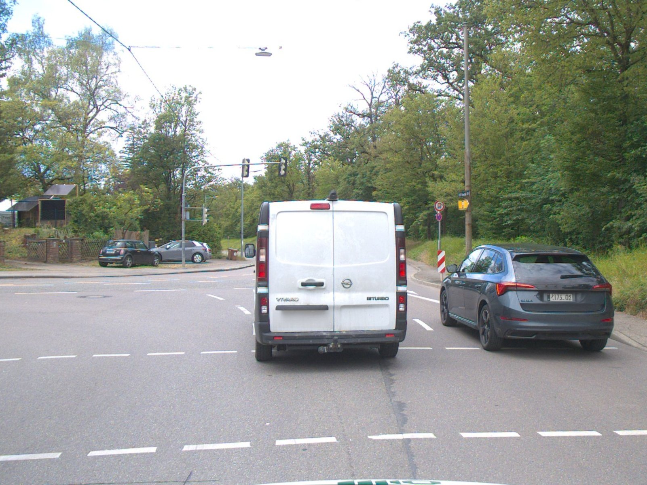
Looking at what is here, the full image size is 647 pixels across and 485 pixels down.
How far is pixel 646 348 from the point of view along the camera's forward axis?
932 centimetres

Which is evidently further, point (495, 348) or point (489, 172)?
point (489, 172)

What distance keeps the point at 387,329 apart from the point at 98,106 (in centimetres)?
5238

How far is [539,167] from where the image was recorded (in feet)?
98.7

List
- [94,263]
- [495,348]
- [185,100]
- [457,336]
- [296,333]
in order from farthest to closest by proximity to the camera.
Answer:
[185,100]
[94,263]
[457,336]
[495,348]
[296,333]

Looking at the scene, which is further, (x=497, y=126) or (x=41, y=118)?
(x=41, y=118)

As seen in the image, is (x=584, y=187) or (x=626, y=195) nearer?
(x=626, y=195)

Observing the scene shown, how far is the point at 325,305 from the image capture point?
7.43m

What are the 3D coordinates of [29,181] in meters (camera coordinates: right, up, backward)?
(-20.58, 4.08, -46.85)

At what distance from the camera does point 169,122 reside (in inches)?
2193

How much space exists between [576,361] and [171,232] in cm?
5128

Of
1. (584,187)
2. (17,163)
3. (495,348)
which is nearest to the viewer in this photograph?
(495,348)

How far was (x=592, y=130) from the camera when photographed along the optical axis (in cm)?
2132

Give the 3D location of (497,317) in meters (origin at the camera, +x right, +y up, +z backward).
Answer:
(2.35, -0.96, -8.69)

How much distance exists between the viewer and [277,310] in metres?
7.35

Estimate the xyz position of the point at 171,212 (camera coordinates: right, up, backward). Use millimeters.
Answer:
(-12895, 2430, -56268)

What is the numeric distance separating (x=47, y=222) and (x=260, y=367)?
123 feet

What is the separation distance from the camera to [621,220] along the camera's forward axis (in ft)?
66.7

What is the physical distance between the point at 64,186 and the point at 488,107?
87.4ft

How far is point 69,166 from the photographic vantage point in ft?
143

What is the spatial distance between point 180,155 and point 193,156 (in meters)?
3.07

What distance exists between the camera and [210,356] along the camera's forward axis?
28.3ft

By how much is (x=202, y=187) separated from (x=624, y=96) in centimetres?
4288
